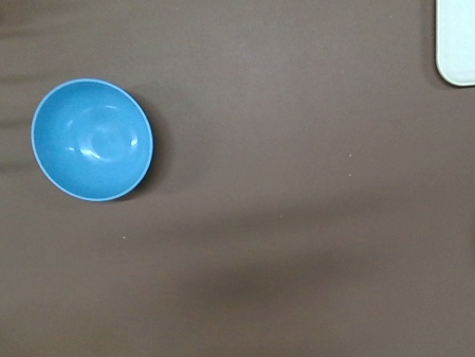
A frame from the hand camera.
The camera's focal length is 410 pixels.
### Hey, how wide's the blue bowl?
136 mm

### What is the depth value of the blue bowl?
494 mm

